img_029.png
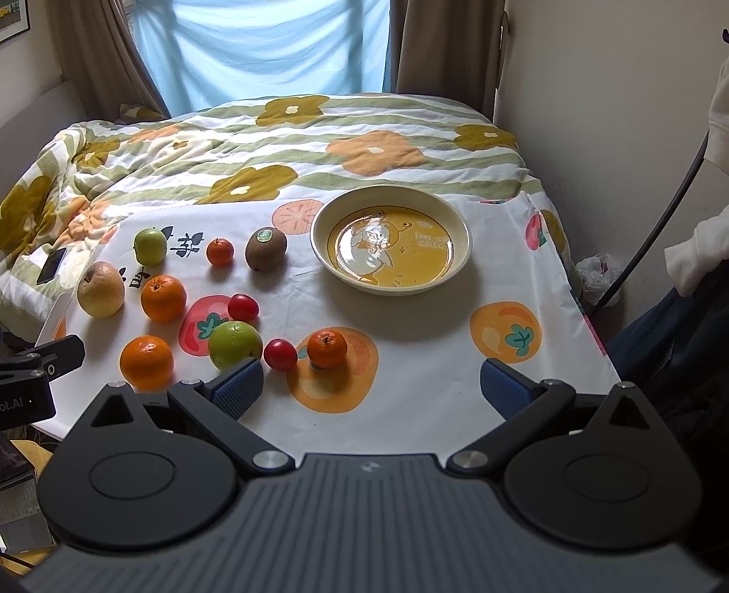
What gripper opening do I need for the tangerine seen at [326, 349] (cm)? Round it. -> about 4 centimetres
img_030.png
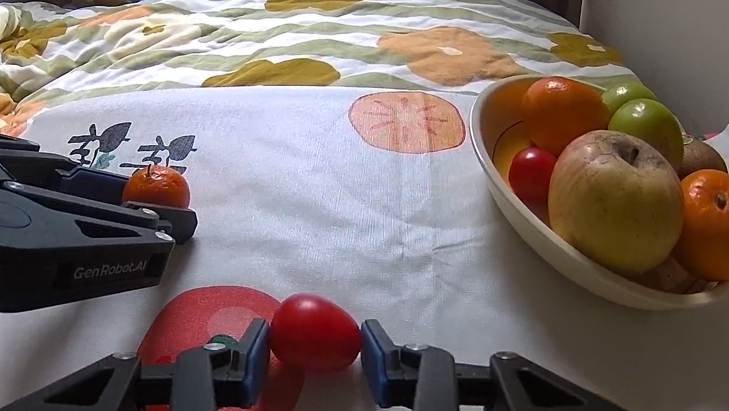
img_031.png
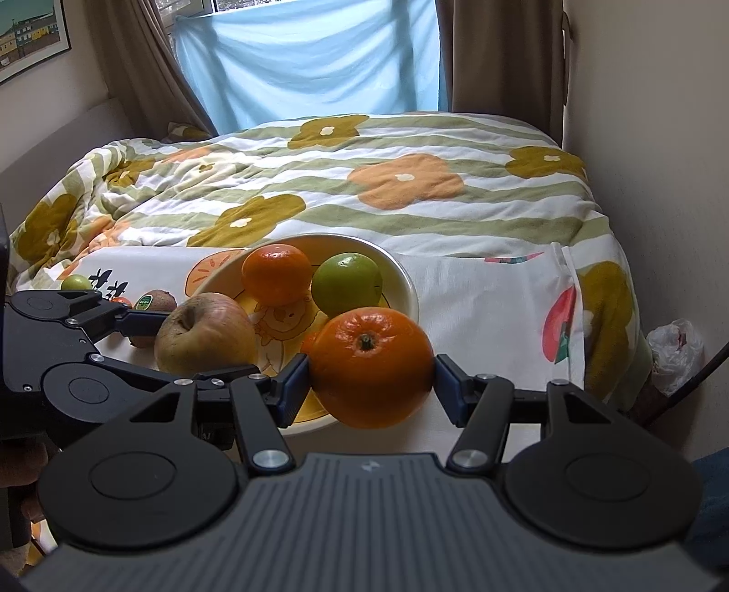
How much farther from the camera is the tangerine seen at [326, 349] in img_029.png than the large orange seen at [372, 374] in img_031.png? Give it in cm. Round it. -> 20 centimetres
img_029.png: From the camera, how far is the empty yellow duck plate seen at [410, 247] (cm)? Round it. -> about 44 centimetres
